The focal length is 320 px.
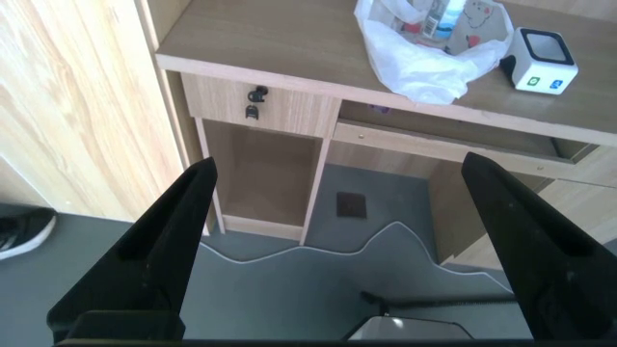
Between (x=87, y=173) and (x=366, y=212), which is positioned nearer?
(x=87, y=173)

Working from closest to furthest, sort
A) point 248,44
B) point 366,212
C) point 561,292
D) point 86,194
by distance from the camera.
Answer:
point 561,292 < point 248,44 < point 86,194 < point 366,212

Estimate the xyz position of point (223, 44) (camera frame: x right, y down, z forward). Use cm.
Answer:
(-14.4, -23.6, 55.9)

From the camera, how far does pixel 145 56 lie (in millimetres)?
527

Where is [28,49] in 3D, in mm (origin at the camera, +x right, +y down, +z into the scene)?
(-469, -220, 542)

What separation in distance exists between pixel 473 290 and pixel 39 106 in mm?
1315

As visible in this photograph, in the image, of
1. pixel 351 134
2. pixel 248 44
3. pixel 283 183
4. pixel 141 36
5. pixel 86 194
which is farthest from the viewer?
pixel 283 183

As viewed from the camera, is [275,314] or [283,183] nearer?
[275,314]

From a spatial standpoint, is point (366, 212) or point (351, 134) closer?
point (351, 134)

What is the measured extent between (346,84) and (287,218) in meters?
0.57

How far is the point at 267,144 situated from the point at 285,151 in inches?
2.95

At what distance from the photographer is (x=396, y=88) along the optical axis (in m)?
0.52

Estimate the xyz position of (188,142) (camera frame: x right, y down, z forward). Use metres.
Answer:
(-0.268, -0.085, 0.732)

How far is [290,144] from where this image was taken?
120.8cm

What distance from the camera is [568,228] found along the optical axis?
8.5 centimetres

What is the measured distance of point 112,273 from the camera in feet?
0.25

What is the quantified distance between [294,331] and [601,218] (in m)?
0.86

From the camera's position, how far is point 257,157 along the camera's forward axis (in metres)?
1.15

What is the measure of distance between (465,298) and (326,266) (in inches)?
19.02

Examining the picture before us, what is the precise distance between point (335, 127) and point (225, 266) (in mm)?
636

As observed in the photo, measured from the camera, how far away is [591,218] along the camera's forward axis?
30.99 inches

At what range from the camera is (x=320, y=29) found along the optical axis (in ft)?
2.07

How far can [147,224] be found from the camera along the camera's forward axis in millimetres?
91
